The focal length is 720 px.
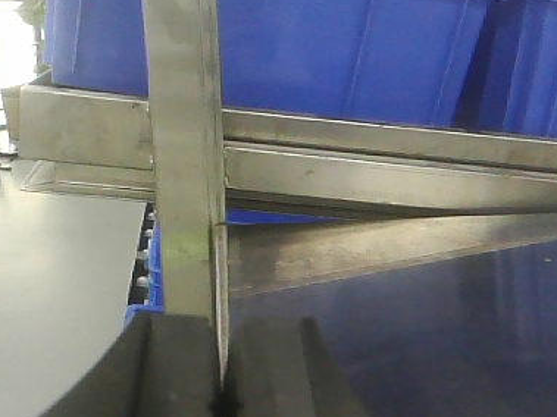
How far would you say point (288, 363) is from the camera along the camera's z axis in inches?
3.87

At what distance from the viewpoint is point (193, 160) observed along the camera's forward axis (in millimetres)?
631

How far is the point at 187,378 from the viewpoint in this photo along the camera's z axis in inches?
3.78

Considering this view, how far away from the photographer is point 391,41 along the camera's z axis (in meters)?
0.766

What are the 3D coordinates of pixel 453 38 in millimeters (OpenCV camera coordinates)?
(181, -178, 781)

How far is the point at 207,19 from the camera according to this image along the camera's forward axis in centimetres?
60.0

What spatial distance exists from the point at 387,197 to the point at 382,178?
0.061 ft

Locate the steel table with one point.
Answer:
[441, 403]

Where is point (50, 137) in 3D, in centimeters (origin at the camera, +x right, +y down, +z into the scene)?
(-21.1, -6.6, 65.5)

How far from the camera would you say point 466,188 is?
2.310ft

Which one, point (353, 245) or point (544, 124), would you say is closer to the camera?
point (353, 245)

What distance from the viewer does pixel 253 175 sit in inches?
25.81

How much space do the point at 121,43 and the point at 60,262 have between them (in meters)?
1.706

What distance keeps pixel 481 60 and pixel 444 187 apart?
19.9 cm

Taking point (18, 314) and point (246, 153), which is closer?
point (246, 153)

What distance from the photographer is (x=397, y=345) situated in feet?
1.502

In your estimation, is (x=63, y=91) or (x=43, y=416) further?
(x=63, y=91)

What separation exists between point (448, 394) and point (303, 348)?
32.9 centimetres
